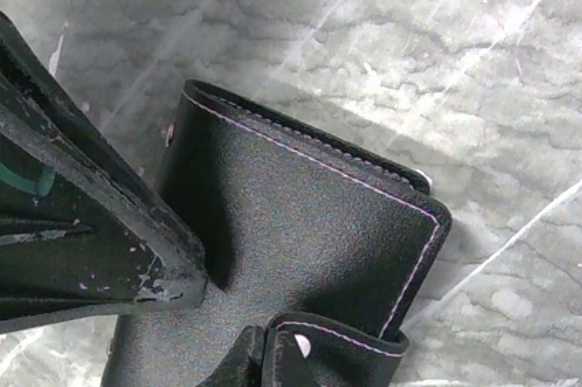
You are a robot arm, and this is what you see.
Is the wallet on the left or right of the gripper as seen in the photo? right
Would moving the gripper 1.8 inches in its pointing direction leave it still before the wallet? (yes/no) no
